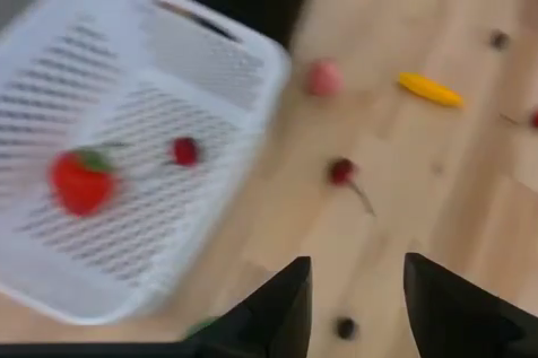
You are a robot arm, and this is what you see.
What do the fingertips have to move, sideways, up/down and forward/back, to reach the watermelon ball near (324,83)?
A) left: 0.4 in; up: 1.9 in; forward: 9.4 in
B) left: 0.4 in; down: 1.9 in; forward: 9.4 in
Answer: A
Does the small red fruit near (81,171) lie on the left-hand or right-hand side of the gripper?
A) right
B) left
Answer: B
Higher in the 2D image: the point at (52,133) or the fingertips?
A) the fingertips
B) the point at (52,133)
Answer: B
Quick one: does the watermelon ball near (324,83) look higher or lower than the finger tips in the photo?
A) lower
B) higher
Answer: B
